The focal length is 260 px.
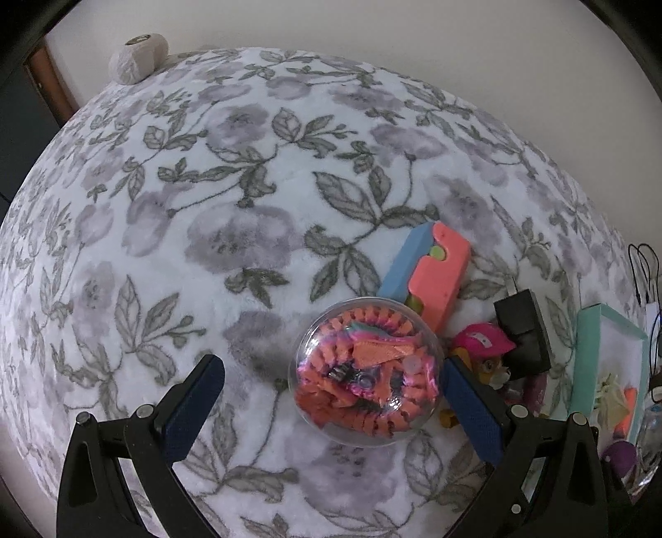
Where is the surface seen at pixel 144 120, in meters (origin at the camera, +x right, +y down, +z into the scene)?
(-0.222, -0.196, 0.194)

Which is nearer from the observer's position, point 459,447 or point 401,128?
point 459,447

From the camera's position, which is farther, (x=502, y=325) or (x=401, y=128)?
(x=401, y=128)

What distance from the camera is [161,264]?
14.6 cm

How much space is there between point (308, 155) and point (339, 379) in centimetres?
16.0

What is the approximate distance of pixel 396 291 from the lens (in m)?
0.134

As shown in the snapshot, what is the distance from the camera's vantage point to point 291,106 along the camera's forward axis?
0.200 m

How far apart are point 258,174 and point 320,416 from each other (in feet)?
0.536

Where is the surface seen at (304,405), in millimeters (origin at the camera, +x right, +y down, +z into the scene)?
(-12, 55, 106)

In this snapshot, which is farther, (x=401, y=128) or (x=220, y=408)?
(x=401, y=128)

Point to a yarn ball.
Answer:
[137,62]

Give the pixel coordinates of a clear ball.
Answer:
[366, 371]

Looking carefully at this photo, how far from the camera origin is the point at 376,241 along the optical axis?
160 millimetres

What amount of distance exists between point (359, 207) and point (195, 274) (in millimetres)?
117

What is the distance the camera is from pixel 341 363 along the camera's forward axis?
0.104 m

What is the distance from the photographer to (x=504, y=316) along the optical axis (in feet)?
0.415

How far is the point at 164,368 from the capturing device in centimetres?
12.7

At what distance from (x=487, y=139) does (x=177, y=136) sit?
32.7cm

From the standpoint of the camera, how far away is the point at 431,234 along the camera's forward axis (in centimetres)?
14.5
